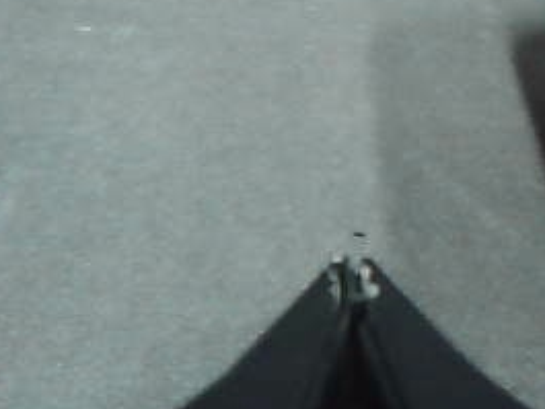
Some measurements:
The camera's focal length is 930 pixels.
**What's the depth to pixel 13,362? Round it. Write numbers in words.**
Twenty-six centimetres

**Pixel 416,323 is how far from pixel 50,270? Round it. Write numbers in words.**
Twenty centimetres

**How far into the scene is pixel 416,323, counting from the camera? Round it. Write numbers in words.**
Eleven centimetres

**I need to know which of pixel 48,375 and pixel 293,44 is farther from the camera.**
Pixel 293,44

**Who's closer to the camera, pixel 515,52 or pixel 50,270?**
Pixel 50,270

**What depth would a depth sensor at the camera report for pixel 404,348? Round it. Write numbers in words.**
Ten centimetres

